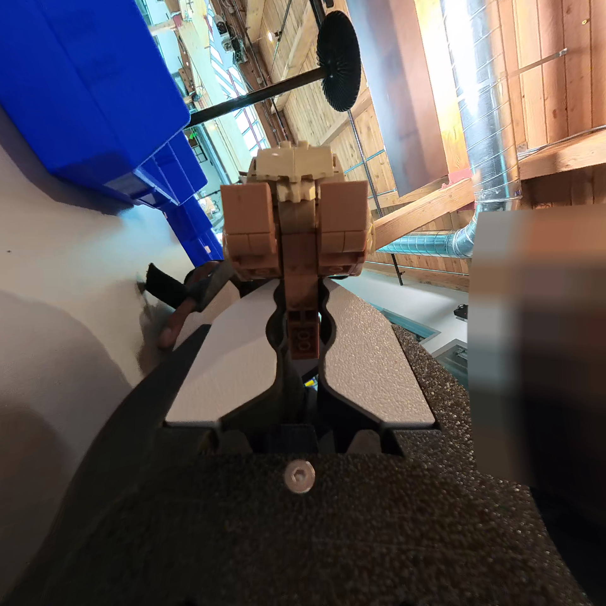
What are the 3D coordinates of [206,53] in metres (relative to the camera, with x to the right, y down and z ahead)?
(-1.880, -4.881, 4.973)

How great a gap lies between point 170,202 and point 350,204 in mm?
313

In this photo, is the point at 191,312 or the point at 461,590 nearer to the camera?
the point at 461,590

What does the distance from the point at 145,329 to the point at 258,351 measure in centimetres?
15.2

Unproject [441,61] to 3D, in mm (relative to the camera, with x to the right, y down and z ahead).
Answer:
(996, -1741, 1830)

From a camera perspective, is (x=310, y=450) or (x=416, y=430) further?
(x=310, y=450)

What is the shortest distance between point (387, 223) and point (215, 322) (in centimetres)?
201.9

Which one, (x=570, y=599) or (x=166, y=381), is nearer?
(x=570, y=599)

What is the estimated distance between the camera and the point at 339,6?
9.764 ft

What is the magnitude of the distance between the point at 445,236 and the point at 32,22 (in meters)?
2.597

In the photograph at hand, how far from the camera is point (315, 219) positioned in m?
0.103

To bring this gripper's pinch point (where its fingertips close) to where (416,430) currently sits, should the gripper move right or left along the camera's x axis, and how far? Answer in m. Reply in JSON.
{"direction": "right", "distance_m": 0.028}

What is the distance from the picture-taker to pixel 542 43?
1736 mm

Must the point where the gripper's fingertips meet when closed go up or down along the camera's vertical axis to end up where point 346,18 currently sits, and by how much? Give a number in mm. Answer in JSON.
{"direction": "up", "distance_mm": 1340}

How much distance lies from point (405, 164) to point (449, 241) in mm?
753

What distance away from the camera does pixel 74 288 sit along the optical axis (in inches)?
5.43

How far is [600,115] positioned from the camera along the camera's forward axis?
1.672m

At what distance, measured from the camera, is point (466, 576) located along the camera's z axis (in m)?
0.038

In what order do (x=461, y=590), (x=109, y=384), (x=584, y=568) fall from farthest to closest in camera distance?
(x=584, y=568), (x=109, y=384), (x=461, y=590)

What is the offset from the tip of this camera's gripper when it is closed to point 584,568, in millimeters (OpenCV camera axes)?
(187, 187, 26)

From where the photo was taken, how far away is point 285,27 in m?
4.177

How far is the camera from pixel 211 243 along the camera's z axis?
0.943 meters

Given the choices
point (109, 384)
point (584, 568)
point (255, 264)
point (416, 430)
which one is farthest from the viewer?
point (584, 568)

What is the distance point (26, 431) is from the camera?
8.1 cm

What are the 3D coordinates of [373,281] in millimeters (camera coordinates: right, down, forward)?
(1247, -389, 4513)

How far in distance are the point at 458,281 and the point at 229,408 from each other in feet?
12.399

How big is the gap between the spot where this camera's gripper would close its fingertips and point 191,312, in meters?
0.103
